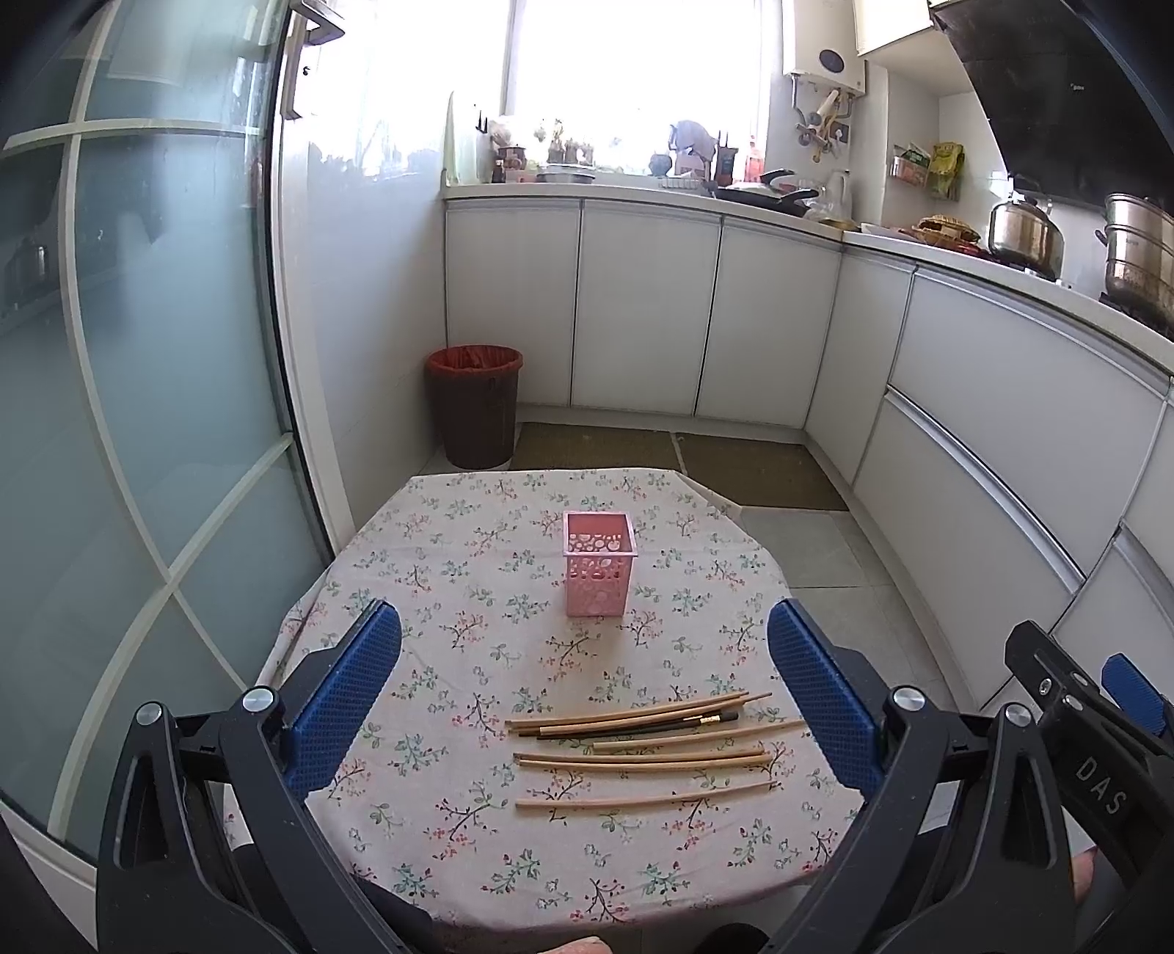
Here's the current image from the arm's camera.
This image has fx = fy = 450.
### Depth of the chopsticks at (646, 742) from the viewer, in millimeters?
It's about 374 millimeters away.

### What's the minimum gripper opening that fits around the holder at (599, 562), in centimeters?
The holder at (599, 562): about 7.0 centimeters.

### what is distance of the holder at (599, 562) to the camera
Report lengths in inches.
That's 18.5 inches.

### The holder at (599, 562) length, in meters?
I'd guess 0.124 meters.

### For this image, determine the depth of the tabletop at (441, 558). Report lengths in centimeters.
About 58.0 centimeters from the camera.

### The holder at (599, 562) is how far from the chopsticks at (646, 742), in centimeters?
Best guess: 19.3 centimeters.

